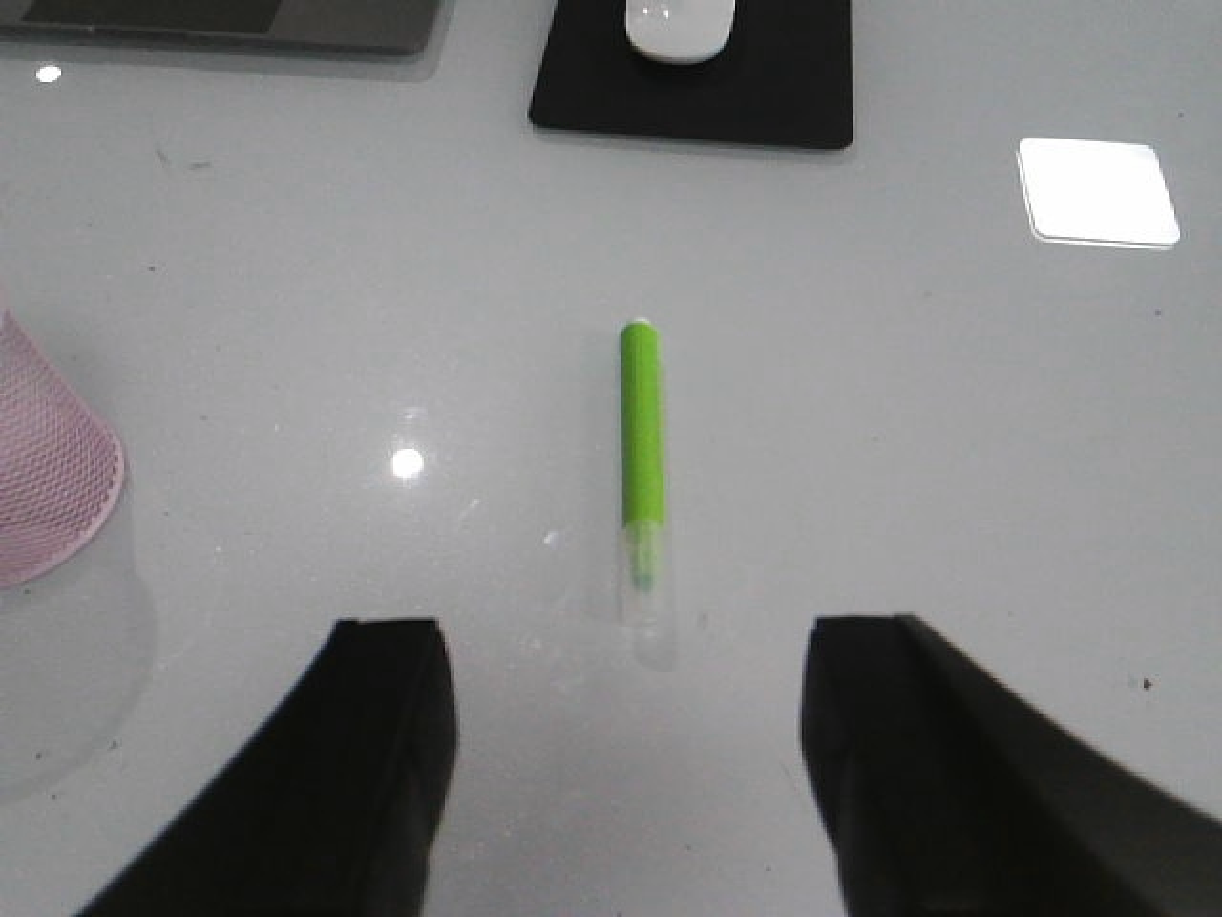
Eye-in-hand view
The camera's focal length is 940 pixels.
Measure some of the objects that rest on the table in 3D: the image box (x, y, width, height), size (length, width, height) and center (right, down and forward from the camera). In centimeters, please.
1. green pen: [619, 319, 49, 304]; [12.1, 1.7, 1.5]; [1.2, 0.1, 36.4] cm

